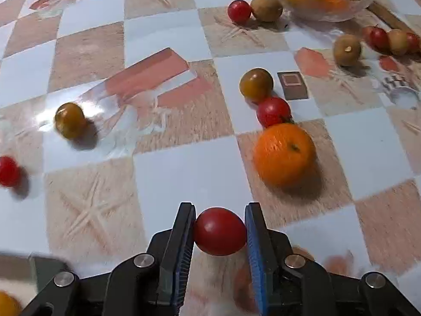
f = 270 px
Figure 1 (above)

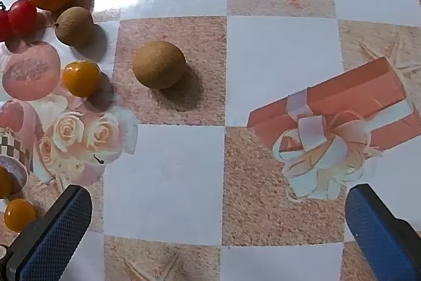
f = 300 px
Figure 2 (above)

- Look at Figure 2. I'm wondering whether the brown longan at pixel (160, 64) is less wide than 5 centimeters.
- yes
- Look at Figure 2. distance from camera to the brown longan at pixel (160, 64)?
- 14.5 centimeters
